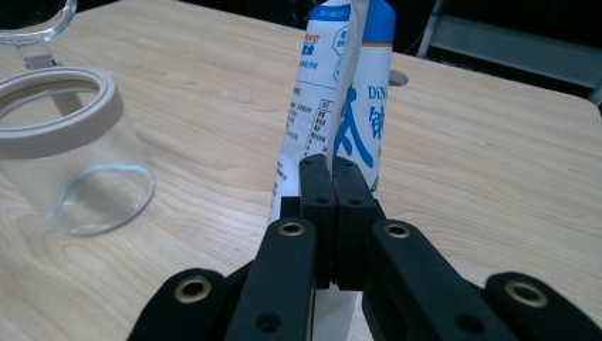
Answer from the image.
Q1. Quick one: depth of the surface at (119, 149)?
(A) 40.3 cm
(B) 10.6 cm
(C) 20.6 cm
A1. C

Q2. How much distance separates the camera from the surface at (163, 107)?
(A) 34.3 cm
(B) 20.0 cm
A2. A

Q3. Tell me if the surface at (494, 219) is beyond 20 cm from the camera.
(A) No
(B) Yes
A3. B

